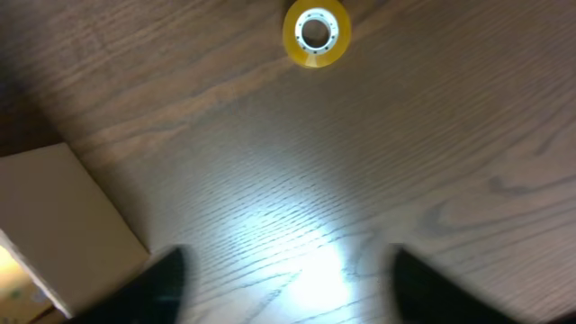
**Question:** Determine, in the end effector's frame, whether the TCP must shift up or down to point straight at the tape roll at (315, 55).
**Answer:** Up.

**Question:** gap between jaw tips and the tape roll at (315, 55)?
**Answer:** About 0.190 m.

